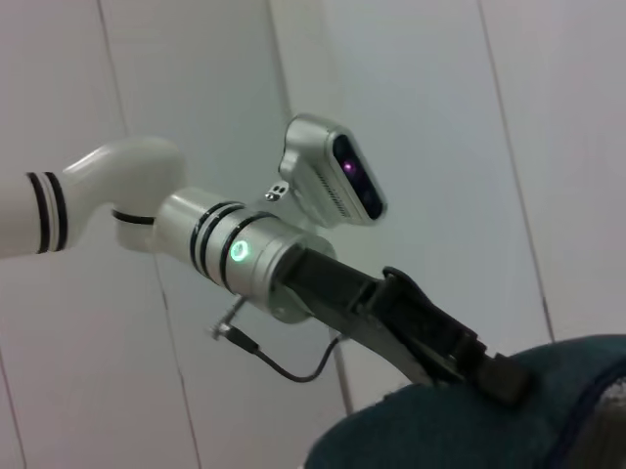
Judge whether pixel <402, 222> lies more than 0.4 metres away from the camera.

yes

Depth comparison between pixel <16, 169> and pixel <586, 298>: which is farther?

pixel <16, 169>

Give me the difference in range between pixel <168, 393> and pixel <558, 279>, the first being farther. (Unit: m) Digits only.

0.617

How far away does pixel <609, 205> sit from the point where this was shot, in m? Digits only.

0.507

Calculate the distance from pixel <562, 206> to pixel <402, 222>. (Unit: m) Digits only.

0.307

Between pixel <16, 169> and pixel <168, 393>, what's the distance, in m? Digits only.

0.534

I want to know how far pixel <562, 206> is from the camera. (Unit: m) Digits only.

0.556

